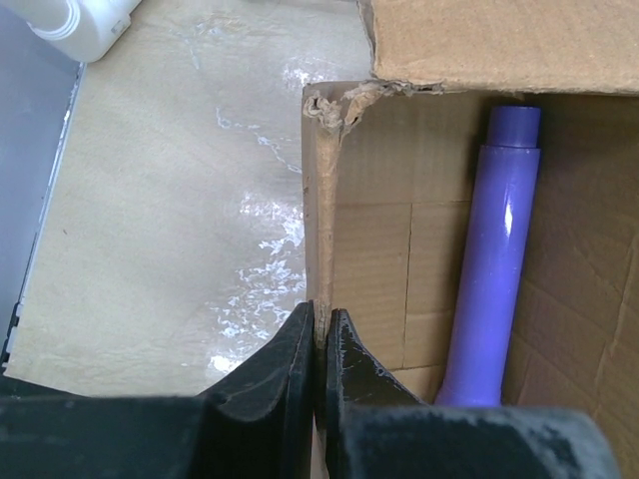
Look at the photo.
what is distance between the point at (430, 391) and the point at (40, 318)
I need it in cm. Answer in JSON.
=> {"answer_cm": 29.3}
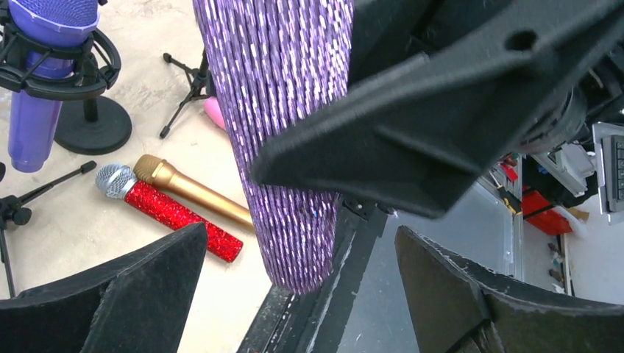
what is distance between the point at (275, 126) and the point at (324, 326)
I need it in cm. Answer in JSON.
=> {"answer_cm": 52.5}
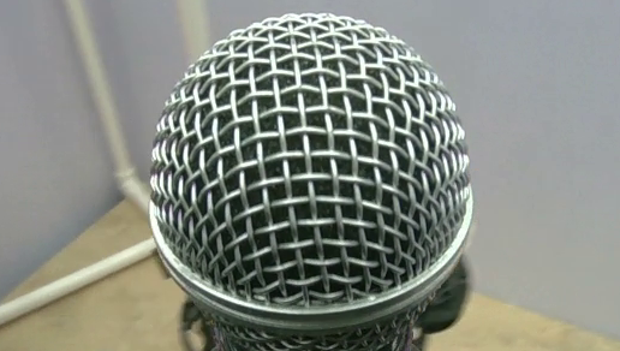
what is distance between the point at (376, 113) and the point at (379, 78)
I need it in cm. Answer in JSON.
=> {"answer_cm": 0.6}
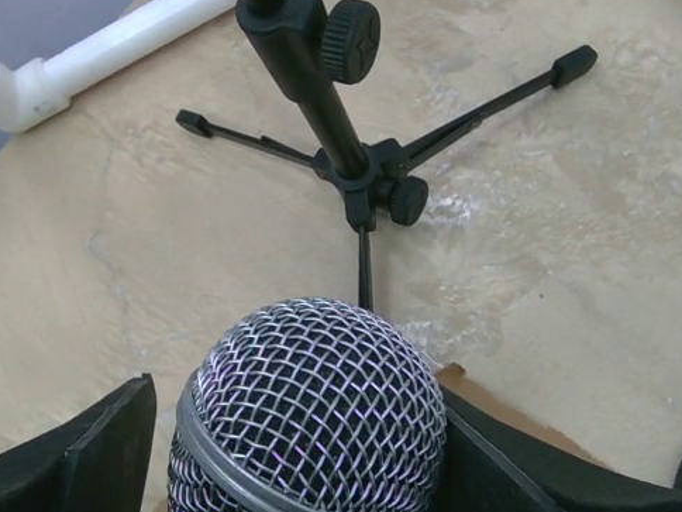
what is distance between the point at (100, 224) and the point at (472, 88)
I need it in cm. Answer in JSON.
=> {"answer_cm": 21.7}
